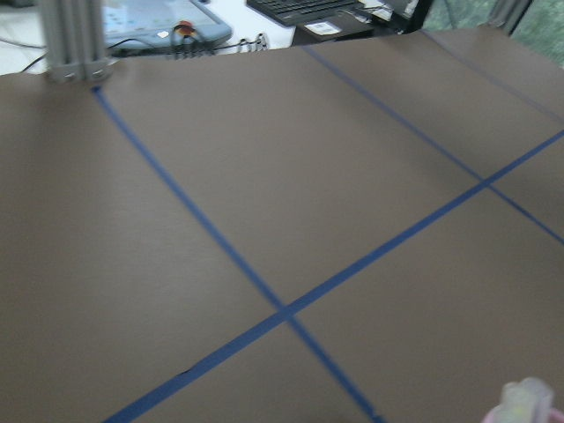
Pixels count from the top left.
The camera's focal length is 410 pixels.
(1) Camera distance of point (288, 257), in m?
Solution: That's 0.393m.
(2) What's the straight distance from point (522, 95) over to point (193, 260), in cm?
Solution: approx 74.5cm
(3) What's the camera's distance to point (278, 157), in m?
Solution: 0.487m.
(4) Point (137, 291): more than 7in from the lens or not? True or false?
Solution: True
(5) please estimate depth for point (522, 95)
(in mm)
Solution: Close to 793mm.
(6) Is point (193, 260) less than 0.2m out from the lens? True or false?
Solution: False
